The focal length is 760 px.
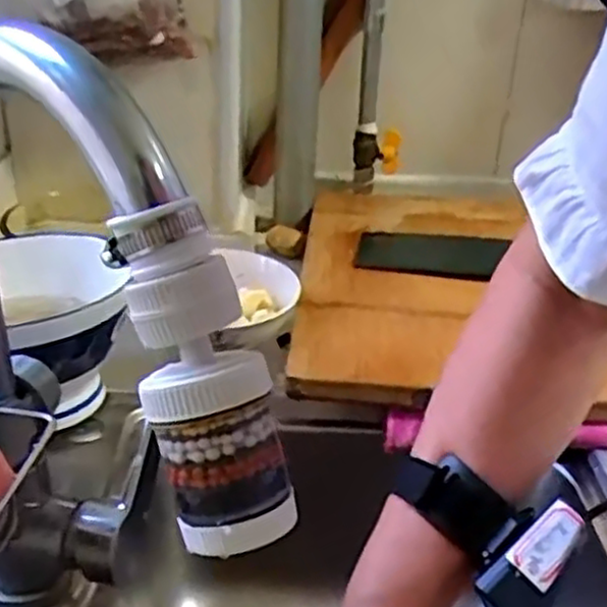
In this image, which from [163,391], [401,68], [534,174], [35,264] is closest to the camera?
[163,391]

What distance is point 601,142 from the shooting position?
312 mm

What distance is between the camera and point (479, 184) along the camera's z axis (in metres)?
0.994

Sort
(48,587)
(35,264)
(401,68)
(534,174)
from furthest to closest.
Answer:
(401,68) → (35,264) → (48,587) → (534,174)

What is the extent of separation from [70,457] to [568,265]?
1.228 ft

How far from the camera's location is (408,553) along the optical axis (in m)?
0.397

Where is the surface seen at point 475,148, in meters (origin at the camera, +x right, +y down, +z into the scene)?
(0.218, -0.198, 0.983)

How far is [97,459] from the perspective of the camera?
0.559 meters

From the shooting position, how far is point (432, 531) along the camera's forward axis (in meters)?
0.399

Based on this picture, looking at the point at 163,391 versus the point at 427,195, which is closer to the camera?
the point at 163,391

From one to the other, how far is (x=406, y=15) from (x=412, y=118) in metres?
0.120

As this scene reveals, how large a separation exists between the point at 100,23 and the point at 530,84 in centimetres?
54.1

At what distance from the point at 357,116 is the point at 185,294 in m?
0.801

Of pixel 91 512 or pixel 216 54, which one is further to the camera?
pixel 216 54

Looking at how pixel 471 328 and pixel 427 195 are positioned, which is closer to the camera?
pixel 471 328

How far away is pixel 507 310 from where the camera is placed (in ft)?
1.344

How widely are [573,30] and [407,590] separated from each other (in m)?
0.761

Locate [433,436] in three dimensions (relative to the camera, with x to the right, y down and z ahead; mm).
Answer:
(72, 74, 421)

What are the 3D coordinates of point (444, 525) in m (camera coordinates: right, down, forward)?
(0.074, 0.116, 0.395)

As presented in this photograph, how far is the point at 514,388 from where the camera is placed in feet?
1.321

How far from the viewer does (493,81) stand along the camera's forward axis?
0.956 metres

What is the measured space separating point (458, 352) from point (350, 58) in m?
0.599

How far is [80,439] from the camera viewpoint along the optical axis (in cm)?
55.9
